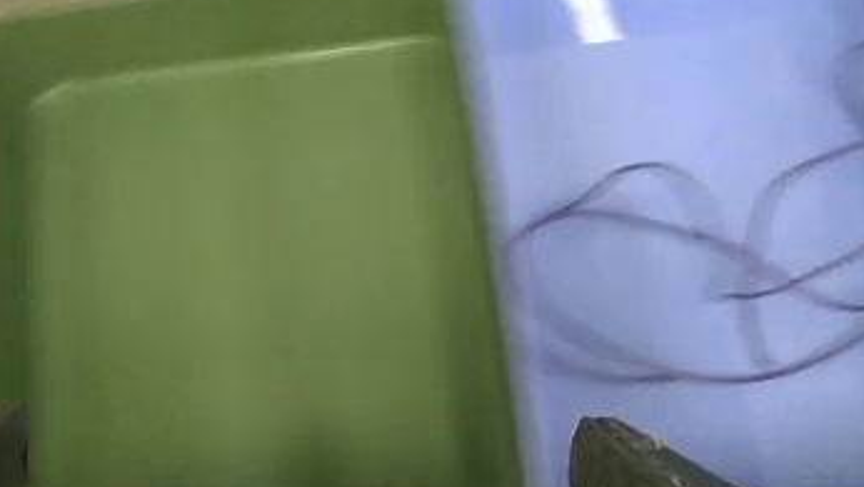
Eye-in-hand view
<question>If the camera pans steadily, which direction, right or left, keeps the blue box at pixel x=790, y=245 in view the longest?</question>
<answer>right</answer>
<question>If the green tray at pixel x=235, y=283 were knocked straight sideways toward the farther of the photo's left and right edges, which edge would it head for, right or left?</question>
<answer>right</answer>
